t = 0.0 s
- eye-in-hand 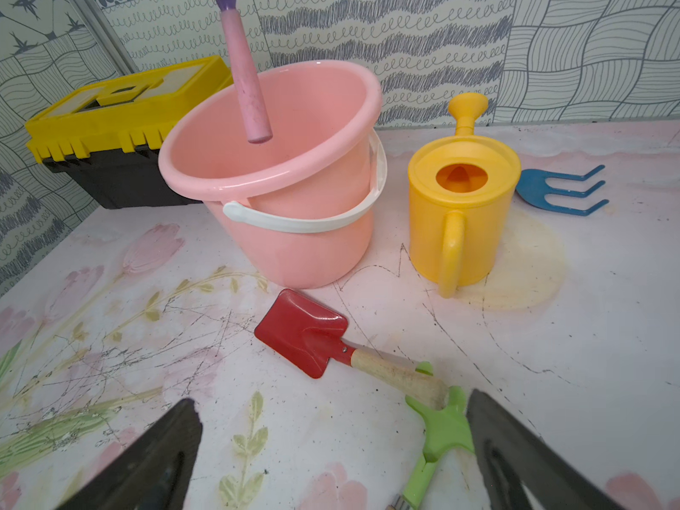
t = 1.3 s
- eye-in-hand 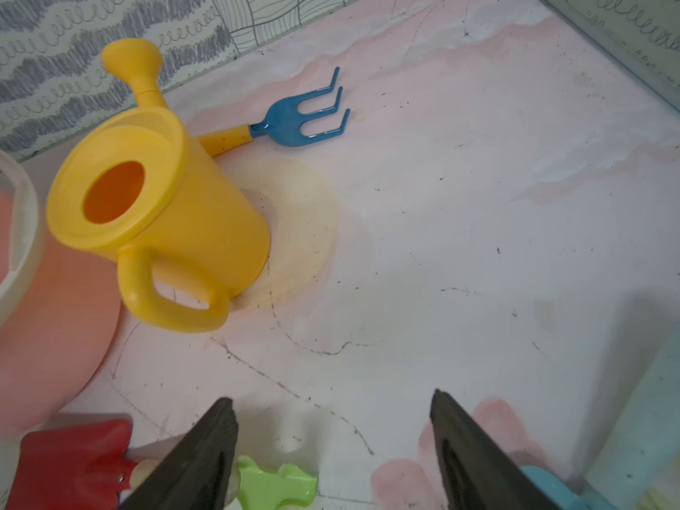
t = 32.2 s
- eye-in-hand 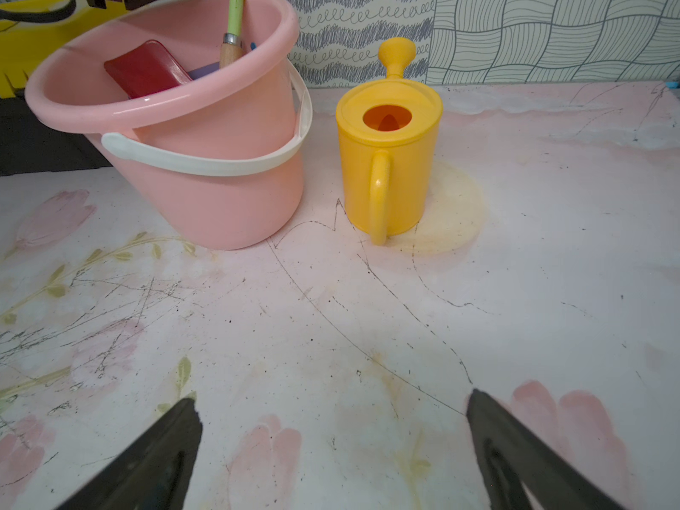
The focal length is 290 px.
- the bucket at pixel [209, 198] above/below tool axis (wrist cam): Up: 12 millimeters
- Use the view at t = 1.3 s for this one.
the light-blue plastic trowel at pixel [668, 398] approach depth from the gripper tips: 37 millimeters
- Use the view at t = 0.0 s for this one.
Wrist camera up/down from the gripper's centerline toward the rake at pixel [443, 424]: Down
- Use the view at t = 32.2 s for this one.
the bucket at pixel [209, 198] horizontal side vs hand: Left
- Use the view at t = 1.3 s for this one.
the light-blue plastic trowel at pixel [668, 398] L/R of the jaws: Right
